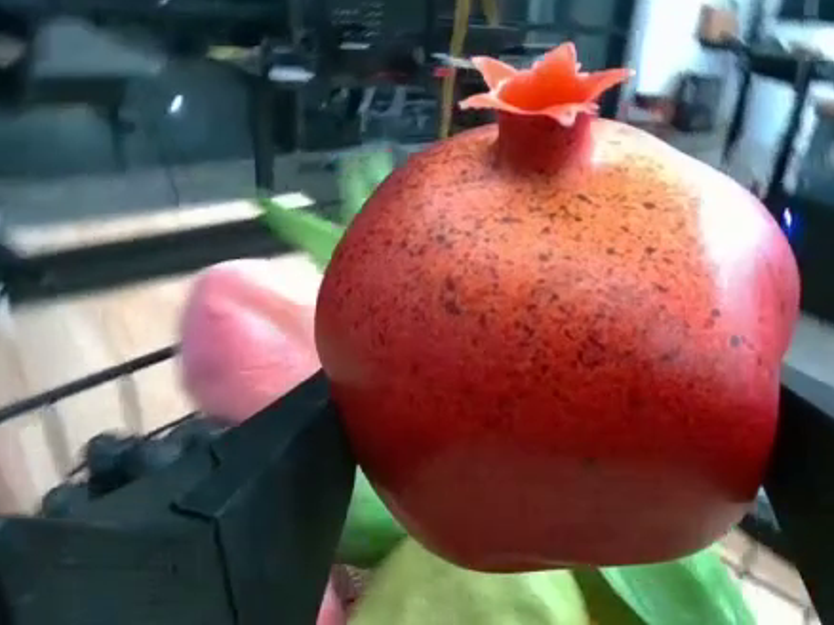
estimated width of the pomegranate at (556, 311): 6.8 cm
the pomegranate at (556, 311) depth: 7.4 cm
